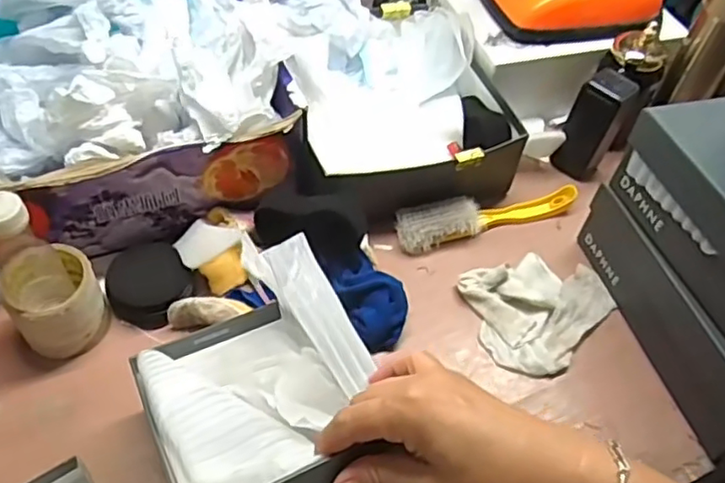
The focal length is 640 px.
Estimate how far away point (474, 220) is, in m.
0.77
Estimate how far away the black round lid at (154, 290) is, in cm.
69.7
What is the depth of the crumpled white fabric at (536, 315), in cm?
71.7
